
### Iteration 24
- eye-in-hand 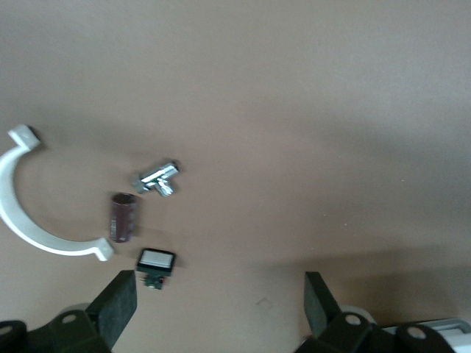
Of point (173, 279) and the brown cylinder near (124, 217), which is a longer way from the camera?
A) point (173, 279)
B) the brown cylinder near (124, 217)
A
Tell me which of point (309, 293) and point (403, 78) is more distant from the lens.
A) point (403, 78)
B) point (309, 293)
A
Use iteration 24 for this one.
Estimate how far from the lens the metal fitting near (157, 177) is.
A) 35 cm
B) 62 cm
A

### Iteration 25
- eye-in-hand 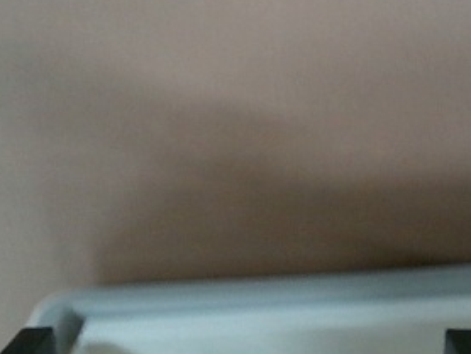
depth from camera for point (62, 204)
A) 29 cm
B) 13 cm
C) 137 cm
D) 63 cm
A
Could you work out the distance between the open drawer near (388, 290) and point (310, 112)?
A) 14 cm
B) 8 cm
B
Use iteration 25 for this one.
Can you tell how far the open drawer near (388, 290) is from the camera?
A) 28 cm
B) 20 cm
A
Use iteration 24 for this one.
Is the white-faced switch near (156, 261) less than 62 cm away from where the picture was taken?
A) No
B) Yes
B
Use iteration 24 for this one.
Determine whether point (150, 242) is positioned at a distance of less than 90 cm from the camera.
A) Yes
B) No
A
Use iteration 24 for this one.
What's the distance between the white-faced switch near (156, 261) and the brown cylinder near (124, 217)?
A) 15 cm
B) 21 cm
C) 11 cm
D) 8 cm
D
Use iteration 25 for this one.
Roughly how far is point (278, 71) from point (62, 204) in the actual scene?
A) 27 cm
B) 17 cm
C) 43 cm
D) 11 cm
D
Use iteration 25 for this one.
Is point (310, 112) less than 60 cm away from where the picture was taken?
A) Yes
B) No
A
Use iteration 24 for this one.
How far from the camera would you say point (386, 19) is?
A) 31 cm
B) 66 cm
A
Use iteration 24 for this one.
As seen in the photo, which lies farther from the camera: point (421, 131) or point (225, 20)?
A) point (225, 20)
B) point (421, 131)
B
